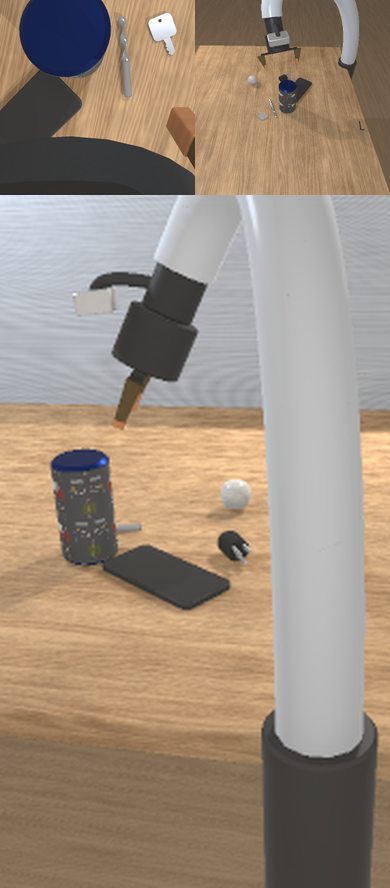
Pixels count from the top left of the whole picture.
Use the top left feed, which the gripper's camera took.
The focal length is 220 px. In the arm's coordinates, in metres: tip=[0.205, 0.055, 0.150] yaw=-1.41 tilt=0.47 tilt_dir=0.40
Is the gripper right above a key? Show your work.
Key: at (163, 30)
Spot straight below the gripper: (84, 94)
Gap right in the image ≈ 0.091 m
Gap up in the image ≈ 0.078 m
Image right, in the arm's axes = (cos(yaw), sin(yaw)) = (cos(-1.41), sin(-1.41)) = (0.160, -0.987)
Image up, in the arm's axes = (-sin(yaw), cos(yaw)) = (0.987, 0.160)
Move = gap right × image right + gap up × image up = 0.091 × (0.160, -0.987) + 0.078 × (0.987, 0.160) = (0.092, -0.077) m
Target = tip + move = (0.205, 0.055) + (0.092, -0.077) = (0.297, -0.022) m
Distance to move = √(0.092² + (-0.077)²) = 0.120 m
Lined up (within 0.02 m)? 0.120 ≥ 0.02, so no
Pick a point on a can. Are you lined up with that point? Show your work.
Can: at (65, 35)
Spot straight below the gripper: (84, 94)
Gap right in the image ≈ -0.009 m
Gap up in the image ≈ 0.049 m
Image right, in the arm's axes = (cos(yaw), sin(yaw)) = (cos(-1.41), sin(-1.41)) = (0.160, -0.987)
Image up, in the arm's axes = (-sin(yaw), cos(yaw)) = (0.987, 0.160)
Move = gap right × image right + gap up × image up = -0.009 × (0.160, -0.987) + 0.049 × (0.987, 0.160) = (0.047, 0.017) m
Target = tip + move = (0.205, 0.055) + (0.047, 0.017) = (0.252, 0.072) m
Distance to move = √(0.047² + 0.017²) = 0.050 m
Lined up (within 0.02 m)? 0.050 ≥ 0.02, so no
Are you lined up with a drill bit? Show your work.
Drill bit: at (125, 59)
Spot straight below the gripper: (84, 94)
Gap right in the image ≈ 0.048 m
Gap up in the image ≈ 0.045 m
Image right, in the arm's axes = (cos(yaw), sin(yaw)) = (cos(-1.41), sin(-1.41)) = (0.160, -0.987)
Image up, in the arm's axes = (-sin(yaw), cos(yaw)) = (0.987, 0.160)
Move = gap right × image right + gap up × image up = 0.048 × (0.160, -0.987) + 0.045 × (0.987, 0.160) = (0.052, -0.040) m
Target = tip + move = (0.205, 0.055) + (0.052, -0.040) = (0.257, 0.015) m
Distance to move = √(0.052² + (-0.040)²) = 0.066 m
Lined up (within 0.02 m)? 0.066 ≥ 0.02, so no
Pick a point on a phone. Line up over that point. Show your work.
Phone: at (31, 113)
Spot straight below the gripper: (84, 94)
Gap right in the image ≈ -0.068 m
Gap up in the image ≈ -0.024 m
Image right, in the arm's axes = (cos(yaw), sin(yaw)) = (cos(-1.41), sin(-1.41)) = (0.160, -0.987)
Image up, in the arm's axes = (-sin(yaw), cos(yaw)) = (0.987, 0.160)
Move = gap right × image right + gap up × image up = -0.068 × (0.160, -0.987) + (-0.024) × (0.987, 0.160) = (-0.035, 0.063) m
Target = tip + move = (0.205, 0.055) + (-0.035, 0.063) = (0.170, 0.118) m
Distance to move = √((-0.035)² + 0.063²) = 0.072 m
Lined up before the move (within 0.02 m)? 0.072 ≥ 0.02, so no
